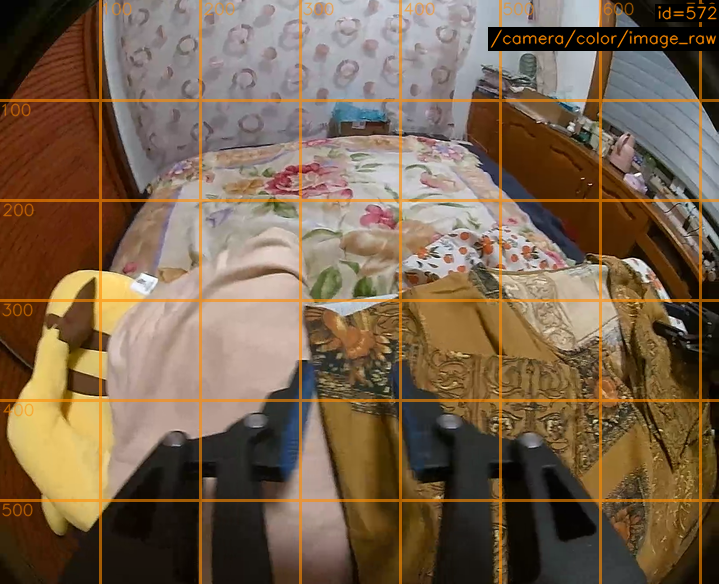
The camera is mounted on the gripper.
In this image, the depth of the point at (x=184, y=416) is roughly 11 cm.
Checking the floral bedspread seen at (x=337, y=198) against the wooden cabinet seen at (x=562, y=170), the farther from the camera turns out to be the wooden cabinet.
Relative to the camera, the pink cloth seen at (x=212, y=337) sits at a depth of 12 cm.
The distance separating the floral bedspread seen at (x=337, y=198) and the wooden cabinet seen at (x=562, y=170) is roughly 123 cm.
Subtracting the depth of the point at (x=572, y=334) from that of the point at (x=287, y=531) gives -9 cm.
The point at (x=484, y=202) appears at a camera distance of 74 cm.
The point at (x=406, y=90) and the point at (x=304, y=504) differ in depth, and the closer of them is the point at (x=304, y=504).
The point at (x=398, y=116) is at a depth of 149 cm.
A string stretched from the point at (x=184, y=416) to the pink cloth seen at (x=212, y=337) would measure 4 cm.
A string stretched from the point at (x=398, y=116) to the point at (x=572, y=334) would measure 181 cm.
